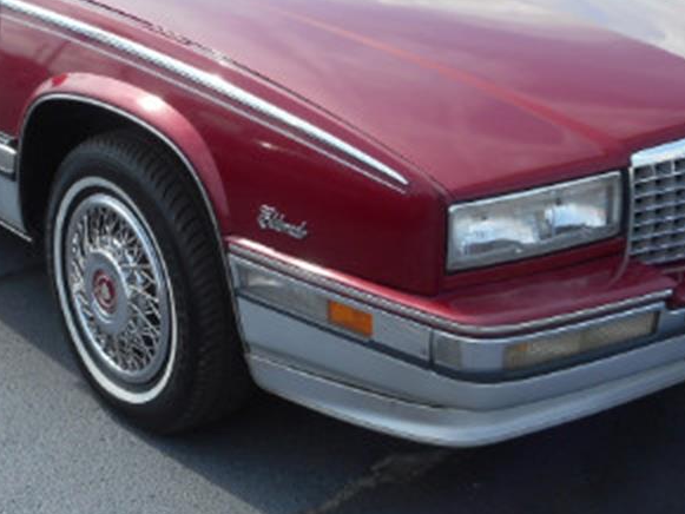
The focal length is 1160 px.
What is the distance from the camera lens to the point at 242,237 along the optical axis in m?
2.61

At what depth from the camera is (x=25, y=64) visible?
3.15 m

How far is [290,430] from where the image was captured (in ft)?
10.6

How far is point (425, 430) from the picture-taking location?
248 cm

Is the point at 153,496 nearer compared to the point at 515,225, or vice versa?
the point at 515,225

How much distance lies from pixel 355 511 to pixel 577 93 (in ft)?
3.72

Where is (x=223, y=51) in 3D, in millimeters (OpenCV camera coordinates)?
(-281, -486, 2709)

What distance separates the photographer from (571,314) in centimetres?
237

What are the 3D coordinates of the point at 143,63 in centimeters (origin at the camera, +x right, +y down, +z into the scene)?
(-49, -48, 280)

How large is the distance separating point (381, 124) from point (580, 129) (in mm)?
427

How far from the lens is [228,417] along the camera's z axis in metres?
3.19

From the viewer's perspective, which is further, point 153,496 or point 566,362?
point 153,496

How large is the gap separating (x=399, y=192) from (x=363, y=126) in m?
0.19

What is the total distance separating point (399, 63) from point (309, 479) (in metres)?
1.09

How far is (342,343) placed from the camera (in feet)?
8.18

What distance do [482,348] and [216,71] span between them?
89 centimetres

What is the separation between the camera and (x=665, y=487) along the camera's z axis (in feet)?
9.93

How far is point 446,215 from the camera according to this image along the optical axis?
2309 millimetres

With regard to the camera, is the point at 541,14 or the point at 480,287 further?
the point at 541,14

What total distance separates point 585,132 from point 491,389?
58 centimetres

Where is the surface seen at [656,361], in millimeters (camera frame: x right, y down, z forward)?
(667, 219, 2558)
